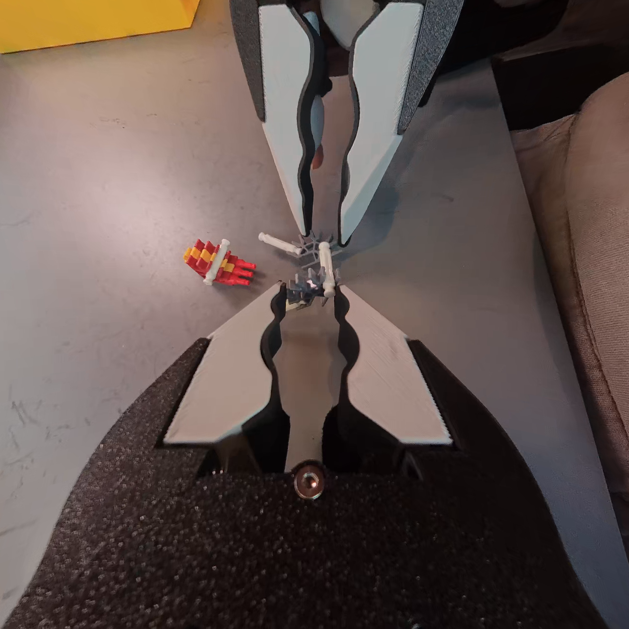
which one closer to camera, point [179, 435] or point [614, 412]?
Point [179, 435] is the nearer one.
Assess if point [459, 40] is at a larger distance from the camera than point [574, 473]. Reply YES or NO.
YES
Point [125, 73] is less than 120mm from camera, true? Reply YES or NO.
NO
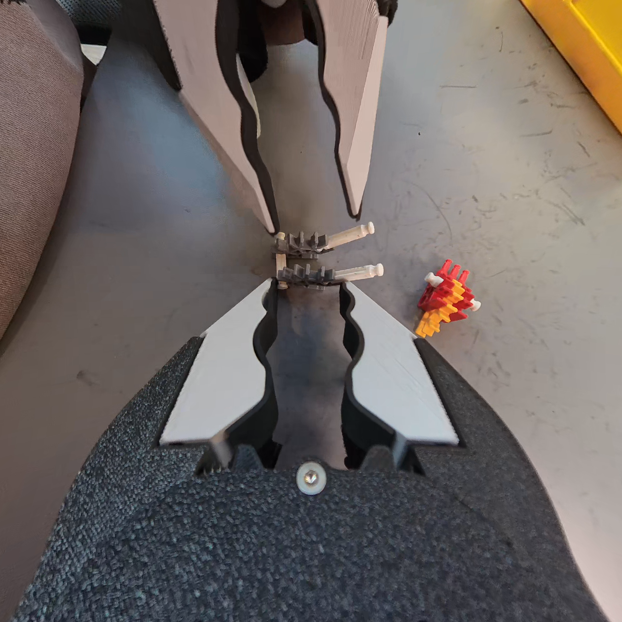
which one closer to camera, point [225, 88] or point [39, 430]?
Point [225, 88] is the nearer one.
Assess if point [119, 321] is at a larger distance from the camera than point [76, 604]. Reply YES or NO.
YES
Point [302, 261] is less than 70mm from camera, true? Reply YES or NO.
NO
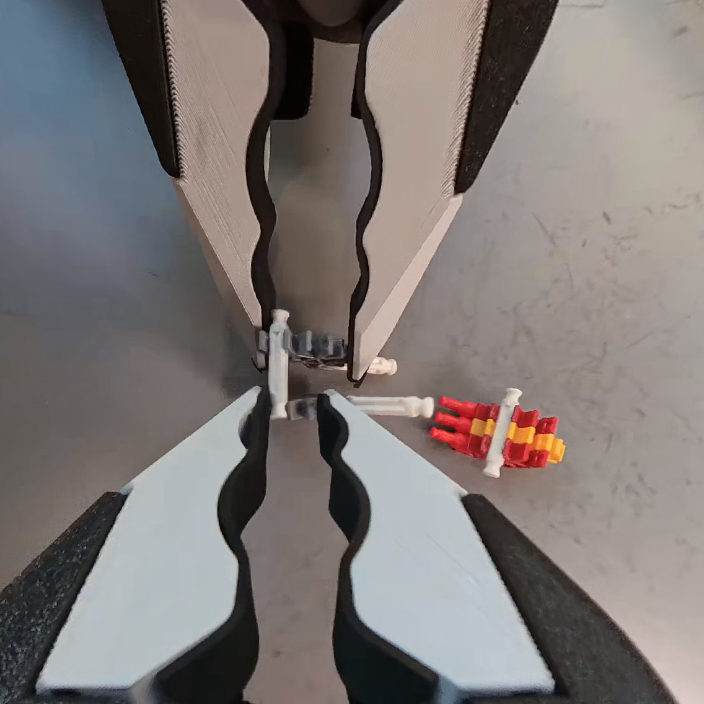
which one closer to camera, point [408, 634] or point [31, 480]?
Point [408, 634] is the nearer one.
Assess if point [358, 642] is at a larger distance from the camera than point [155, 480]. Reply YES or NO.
NO
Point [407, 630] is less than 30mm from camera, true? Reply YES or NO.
NO
